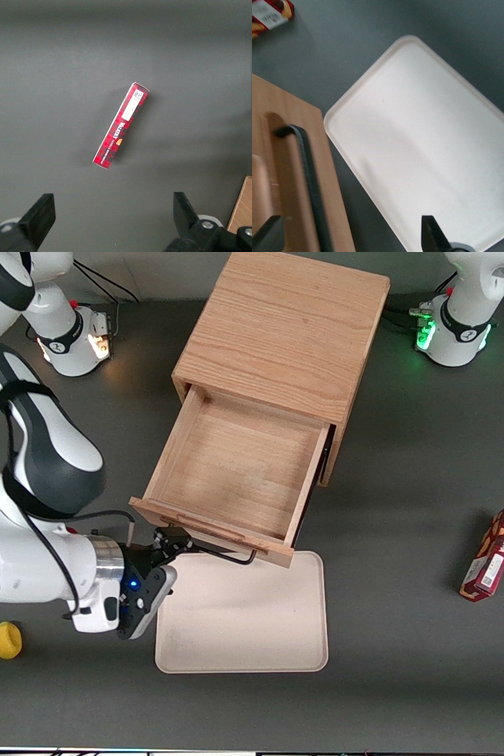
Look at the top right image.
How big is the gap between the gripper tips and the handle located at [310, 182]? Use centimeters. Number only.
9.2

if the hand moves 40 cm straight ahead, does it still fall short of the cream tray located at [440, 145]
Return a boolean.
false

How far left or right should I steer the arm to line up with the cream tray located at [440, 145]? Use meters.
right 0.143

